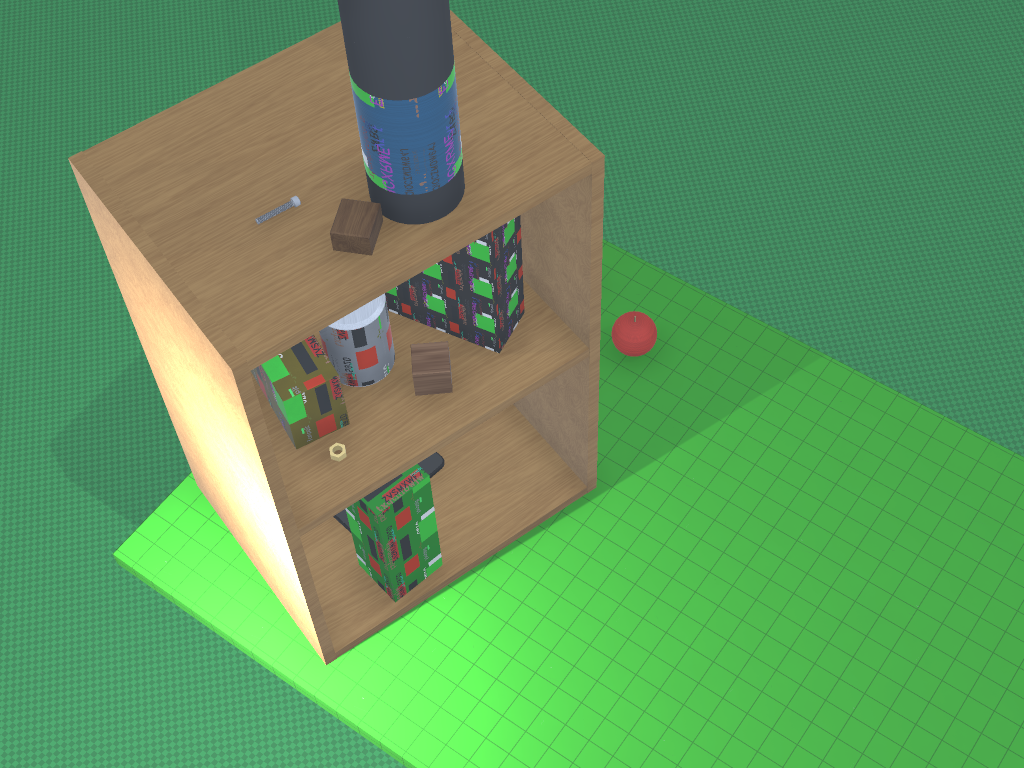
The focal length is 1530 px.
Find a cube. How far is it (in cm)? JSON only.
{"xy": [431, 368], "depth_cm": 159.1}
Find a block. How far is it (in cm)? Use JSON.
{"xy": [356, 226], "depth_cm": 133.9}
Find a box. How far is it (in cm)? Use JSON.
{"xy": [397, 533], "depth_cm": 169.6}
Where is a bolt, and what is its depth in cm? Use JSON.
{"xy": [279, 209], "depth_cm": 137.9}
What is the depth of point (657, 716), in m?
1.731
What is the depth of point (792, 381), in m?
1.986
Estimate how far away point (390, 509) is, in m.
1.649
